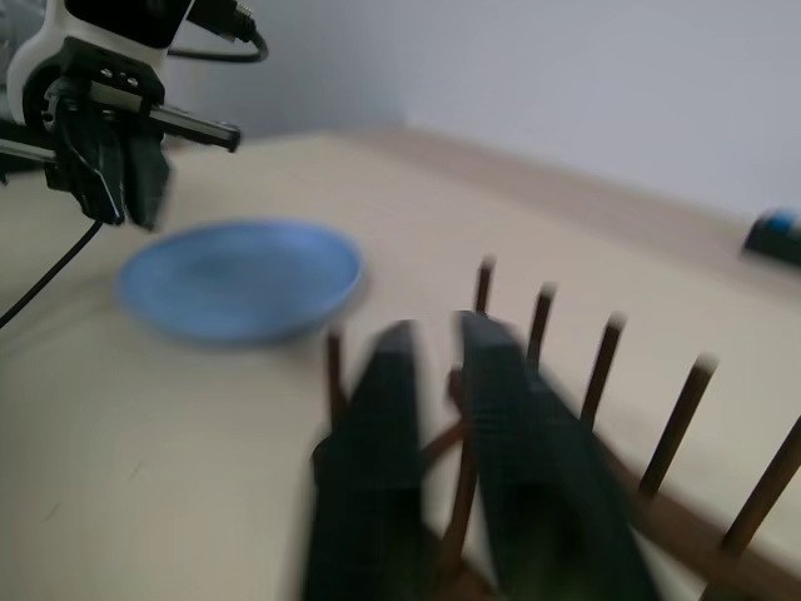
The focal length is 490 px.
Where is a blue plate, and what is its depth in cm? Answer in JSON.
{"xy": [307, 281], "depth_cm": 43.3}
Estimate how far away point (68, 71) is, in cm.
20.9
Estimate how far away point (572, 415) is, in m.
0.076
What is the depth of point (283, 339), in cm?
35.5
